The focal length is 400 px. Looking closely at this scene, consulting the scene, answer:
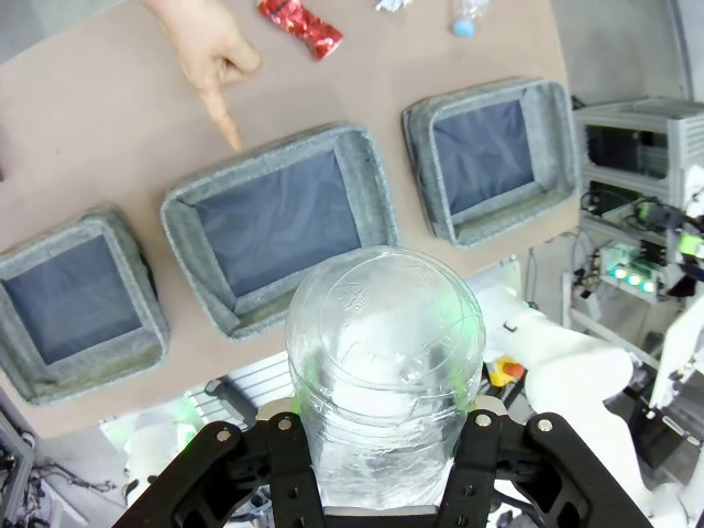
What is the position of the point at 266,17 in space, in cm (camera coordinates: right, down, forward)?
(-12.2, -35.0, 46.4)

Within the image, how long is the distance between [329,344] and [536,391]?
63.2cm

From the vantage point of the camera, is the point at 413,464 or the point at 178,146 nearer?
the point at 413,464

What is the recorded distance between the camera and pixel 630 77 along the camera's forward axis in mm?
1821

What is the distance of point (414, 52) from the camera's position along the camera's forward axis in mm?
547

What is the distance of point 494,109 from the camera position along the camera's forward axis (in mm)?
617

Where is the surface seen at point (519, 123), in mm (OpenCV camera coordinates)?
(295, -264, 643)

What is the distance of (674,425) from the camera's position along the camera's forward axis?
1557 mm

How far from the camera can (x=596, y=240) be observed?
7.043ft

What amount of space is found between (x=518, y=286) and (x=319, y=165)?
0.617 metres

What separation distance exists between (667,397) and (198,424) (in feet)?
7.110

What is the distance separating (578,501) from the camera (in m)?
0.074

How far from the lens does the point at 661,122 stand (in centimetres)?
117.3

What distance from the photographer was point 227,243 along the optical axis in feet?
1.805

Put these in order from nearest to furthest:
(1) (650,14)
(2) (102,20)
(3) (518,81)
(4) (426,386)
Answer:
(4) (426,386) → (2) (102,20) → (3) (518,81) → (1) (650,14)

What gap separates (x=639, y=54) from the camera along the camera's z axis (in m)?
1.793

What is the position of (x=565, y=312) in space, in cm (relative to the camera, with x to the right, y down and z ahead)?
(126.3, 25.1, 216.5)

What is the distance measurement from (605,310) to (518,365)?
6.344ft

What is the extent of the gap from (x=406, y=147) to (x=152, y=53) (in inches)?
15.84

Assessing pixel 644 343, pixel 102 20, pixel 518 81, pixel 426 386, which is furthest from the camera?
pixel 644 343

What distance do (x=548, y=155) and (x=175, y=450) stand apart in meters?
0.928

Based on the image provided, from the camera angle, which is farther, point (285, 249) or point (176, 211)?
point (285, 249)
